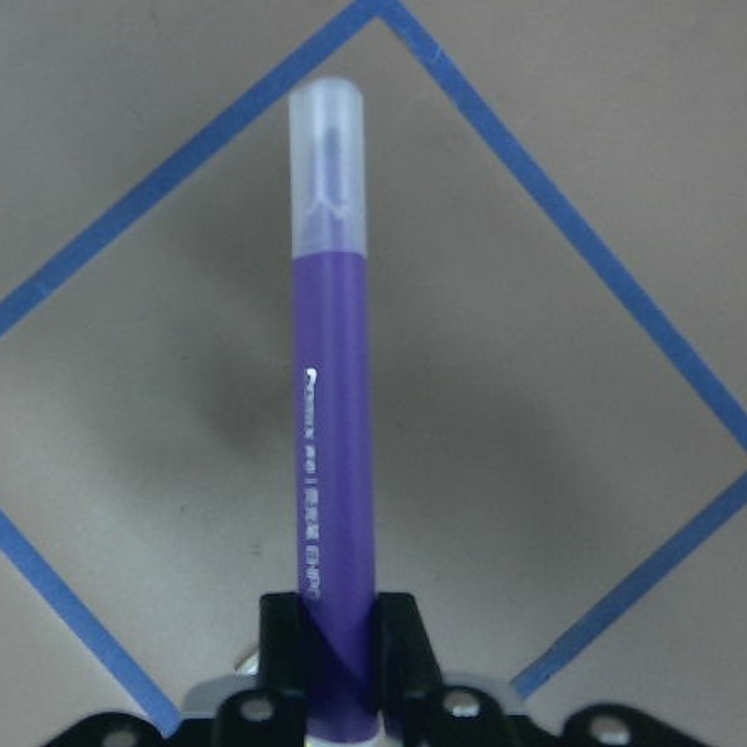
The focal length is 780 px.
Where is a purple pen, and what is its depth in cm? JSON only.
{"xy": [336, 576], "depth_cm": 14.7}
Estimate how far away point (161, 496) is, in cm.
29.5
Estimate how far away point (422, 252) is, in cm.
29.9
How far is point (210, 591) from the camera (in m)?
0.296
